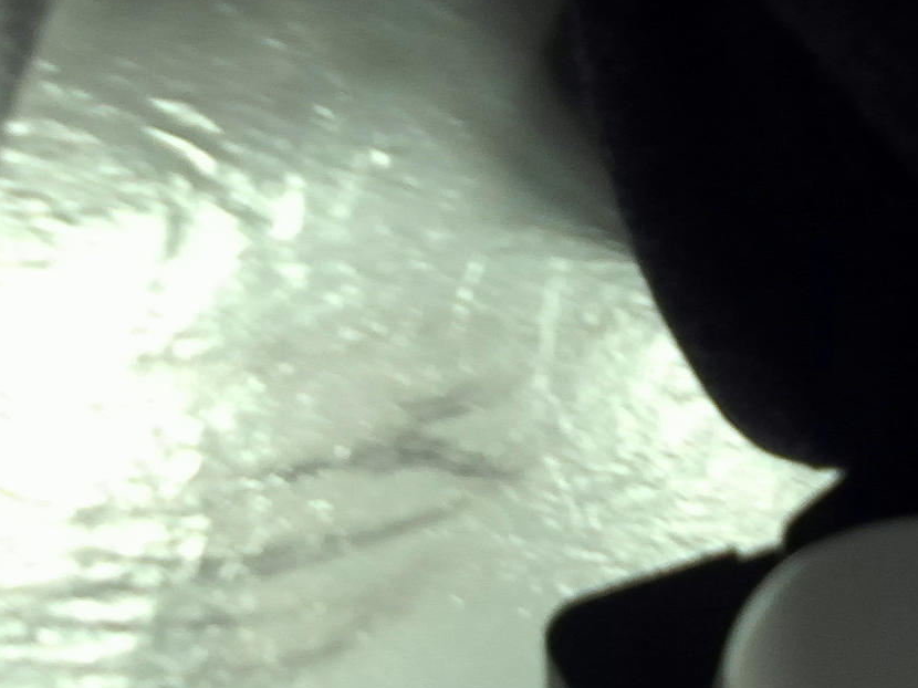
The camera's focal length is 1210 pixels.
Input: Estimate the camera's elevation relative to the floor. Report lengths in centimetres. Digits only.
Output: 11.0
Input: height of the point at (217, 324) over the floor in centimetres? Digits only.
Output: 0.0
